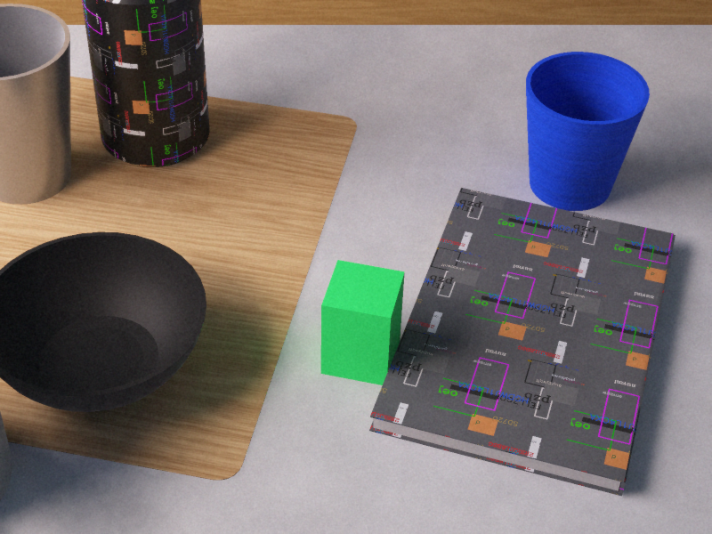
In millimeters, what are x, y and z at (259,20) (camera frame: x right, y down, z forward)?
(-102, -261, 1378)

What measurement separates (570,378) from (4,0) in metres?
0.860

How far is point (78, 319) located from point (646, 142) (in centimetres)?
40.6

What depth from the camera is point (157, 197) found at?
84.6 centimetres

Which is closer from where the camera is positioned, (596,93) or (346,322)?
(346,322)

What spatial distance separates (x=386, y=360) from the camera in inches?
28.31

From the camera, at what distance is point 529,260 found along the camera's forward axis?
2.603ft

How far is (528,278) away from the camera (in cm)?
78.2

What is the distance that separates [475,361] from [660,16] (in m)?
0.779

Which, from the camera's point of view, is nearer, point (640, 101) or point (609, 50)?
point (640, 101)

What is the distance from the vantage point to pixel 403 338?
743 mm

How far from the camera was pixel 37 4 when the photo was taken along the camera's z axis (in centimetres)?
135.5

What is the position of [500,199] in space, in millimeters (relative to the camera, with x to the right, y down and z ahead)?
(93, -43, 834)

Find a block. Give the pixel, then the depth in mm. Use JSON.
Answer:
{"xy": [361, 321], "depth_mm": 703}

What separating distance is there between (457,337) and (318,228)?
5.25 inches

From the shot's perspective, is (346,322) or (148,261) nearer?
(346,322)

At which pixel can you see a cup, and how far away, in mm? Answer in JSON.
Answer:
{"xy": [578, 147], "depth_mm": 801}

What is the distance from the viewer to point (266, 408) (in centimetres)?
72.0

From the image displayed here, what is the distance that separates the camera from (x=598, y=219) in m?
0.822
